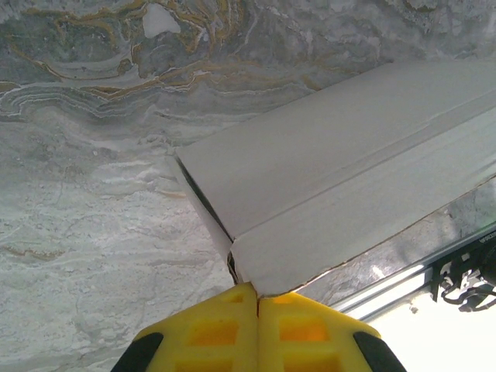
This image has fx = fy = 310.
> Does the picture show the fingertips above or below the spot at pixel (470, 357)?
Above
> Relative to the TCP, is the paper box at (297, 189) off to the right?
Yes
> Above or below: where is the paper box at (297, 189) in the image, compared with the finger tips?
Above
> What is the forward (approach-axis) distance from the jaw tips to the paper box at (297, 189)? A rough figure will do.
Roughly 0.04 meters
